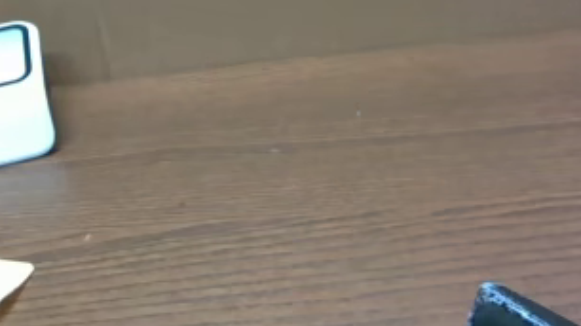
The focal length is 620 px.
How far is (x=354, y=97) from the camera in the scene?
21.85 inches

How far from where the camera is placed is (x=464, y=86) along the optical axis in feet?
1.822

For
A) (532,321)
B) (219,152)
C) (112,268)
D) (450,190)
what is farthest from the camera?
(219,152)

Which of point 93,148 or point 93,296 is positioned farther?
point 93,148

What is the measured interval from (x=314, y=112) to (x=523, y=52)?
0.209m

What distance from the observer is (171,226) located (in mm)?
419

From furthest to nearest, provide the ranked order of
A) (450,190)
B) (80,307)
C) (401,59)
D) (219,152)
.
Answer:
(401,59) > (219,152) > (450,190) > (80,307)

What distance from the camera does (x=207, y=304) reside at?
35.7cm

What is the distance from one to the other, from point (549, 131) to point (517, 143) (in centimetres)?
3.0

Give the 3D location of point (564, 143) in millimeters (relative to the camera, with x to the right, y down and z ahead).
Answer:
(186, -16, 472)

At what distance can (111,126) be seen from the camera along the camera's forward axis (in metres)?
0.545

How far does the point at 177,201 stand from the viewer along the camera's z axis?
442mm

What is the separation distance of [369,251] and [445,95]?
0.680 feet

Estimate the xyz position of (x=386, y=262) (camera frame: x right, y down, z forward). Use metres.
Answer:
(0.052, 0.056, 0.380)

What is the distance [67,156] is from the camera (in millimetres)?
507

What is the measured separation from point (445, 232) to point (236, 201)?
0.134 metres

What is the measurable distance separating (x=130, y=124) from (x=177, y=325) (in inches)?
9.84

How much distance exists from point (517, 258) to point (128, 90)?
390 mm

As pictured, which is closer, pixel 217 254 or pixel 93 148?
pixel 217 254

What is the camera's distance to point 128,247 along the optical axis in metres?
0.401

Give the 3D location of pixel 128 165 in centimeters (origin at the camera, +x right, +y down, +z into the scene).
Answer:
(-13.0, 0.3, 48.6)

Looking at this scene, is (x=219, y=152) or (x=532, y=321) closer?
(x=532, y=321)

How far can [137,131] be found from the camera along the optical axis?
1.753 ft
